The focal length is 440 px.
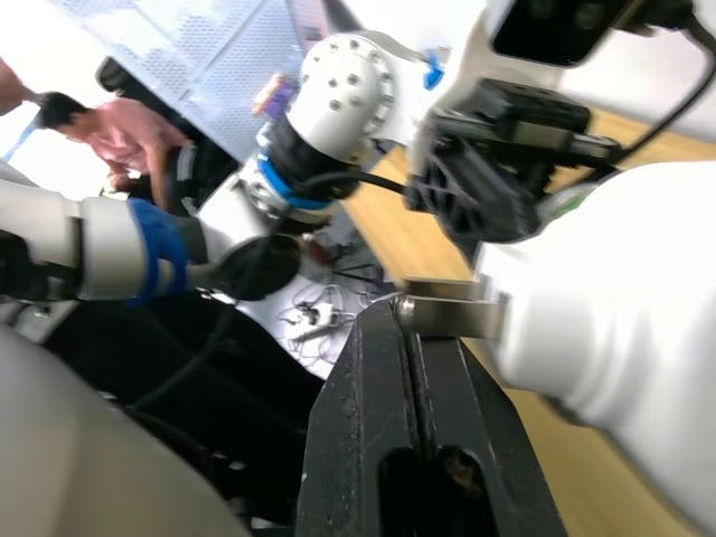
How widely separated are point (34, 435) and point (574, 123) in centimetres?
25.1

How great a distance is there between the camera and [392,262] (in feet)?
1.832

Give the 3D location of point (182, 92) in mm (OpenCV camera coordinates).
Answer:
(-495, -488, 1233)

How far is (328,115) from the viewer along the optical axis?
0.830ft

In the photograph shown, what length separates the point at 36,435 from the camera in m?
0.189

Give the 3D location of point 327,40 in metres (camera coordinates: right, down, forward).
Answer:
(-0.017, -0.128, 0.248)

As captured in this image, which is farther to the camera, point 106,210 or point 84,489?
point 106,210

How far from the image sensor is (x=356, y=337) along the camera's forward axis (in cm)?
7.9

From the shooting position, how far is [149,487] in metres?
0.225

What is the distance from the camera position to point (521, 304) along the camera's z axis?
7.1 centimetres

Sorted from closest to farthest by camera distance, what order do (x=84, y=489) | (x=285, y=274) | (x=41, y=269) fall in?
(x=84, y=489)
(x=41, y=269)
(x=285, y=274)

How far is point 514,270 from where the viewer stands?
0.078 meters

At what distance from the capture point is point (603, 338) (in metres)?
0.065

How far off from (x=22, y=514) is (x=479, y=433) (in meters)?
0.194

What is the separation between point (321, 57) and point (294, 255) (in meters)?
0.137

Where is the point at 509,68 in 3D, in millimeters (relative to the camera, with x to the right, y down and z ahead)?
(57, -74, 164)

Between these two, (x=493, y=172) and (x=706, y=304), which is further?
(x=493, y=172)

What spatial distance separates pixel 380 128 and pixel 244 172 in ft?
0.371

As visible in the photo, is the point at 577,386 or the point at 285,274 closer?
the point at 577,386

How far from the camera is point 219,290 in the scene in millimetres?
320

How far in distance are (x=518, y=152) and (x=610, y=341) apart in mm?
104

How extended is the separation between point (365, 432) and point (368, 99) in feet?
0.710

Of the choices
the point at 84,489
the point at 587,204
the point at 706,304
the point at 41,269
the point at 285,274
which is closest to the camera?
the point at 706,304
